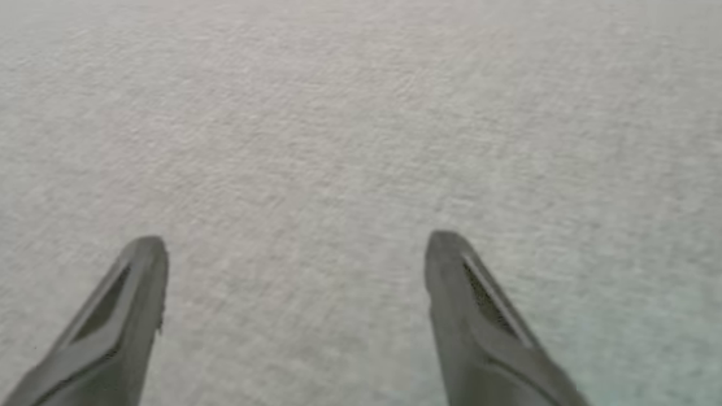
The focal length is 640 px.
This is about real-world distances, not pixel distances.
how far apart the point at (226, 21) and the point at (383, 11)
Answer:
Just about 6.3 cm.
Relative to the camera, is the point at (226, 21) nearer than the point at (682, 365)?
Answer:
nope
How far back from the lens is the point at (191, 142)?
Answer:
Its depth is about 17.7 cm.
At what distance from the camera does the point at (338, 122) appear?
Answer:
Its depth is about 17.5 cm.
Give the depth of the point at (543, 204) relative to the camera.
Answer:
Close to 13.8 cm.
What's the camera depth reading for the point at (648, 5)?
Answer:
Estimated at 21.4 cm.
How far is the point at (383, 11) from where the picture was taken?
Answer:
Somewhere near 24.2 cm.
